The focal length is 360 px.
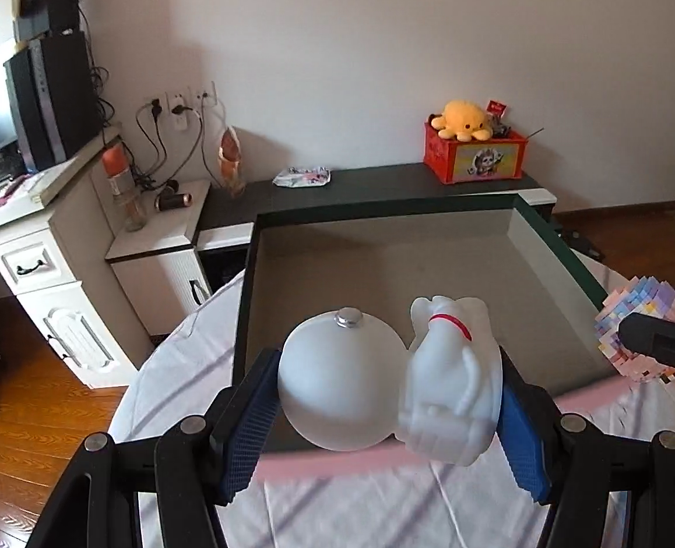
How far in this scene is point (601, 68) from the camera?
109.4 centimetres

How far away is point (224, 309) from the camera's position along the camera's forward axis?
0.327 meters

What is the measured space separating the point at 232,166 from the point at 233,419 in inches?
44.72

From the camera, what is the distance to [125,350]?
971 mm

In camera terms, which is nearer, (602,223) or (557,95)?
(557,95)

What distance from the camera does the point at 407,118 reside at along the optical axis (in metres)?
1.202

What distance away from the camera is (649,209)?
1.684 m

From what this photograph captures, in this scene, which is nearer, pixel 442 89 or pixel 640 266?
pixel 442 89

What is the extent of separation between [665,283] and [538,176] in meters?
1.601

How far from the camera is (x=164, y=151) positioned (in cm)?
111.2

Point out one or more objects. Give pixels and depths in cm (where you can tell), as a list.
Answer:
- red toy box [476,154]: 109.3 cm
- white striped sheet [363,528]: 17.6 cm
- large shallow box [248,296]: 27.3 cm
- white toy lamp [387,377]: 9.2 cm
- white desk [25,226]
- low dark cabinet [387,179]: 120.0 cm

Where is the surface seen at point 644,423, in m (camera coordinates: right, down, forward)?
(0.234, 0.123, 0.185)

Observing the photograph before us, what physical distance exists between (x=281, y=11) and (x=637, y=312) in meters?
1.203

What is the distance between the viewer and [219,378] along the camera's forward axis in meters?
0.268

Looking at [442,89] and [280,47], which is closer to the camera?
[280,47]

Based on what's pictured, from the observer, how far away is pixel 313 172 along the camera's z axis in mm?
1220

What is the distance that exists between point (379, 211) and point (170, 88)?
1050mm

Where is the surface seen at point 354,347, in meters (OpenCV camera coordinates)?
(0.004, 0.019, 0.094)
